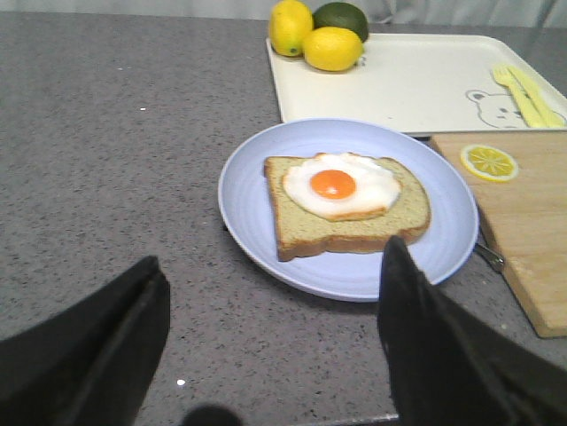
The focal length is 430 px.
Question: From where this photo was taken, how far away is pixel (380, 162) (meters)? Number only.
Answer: 0.421

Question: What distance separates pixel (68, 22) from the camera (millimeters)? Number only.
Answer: 662

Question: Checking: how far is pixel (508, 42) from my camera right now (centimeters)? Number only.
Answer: 74.5

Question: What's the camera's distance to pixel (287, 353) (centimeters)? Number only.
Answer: 29.6

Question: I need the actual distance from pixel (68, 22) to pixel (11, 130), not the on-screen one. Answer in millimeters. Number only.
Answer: 285

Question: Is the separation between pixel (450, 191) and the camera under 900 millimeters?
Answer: Yes

